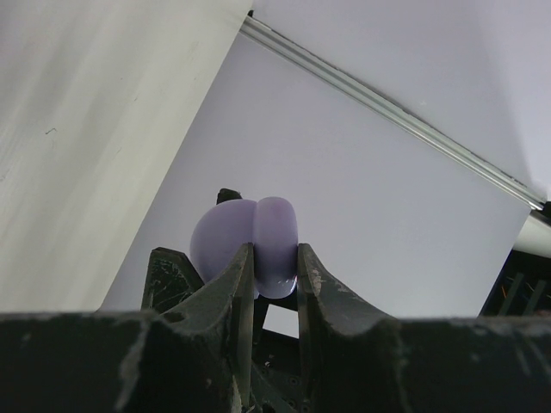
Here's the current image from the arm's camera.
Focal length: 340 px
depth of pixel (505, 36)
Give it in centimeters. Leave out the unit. 46.8
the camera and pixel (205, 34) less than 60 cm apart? yes
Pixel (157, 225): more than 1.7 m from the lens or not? no
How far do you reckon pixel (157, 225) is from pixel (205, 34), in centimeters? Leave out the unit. 44.7
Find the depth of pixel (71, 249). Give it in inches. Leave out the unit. 13.1
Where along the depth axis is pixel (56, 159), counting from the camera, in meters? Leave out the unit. 0.216
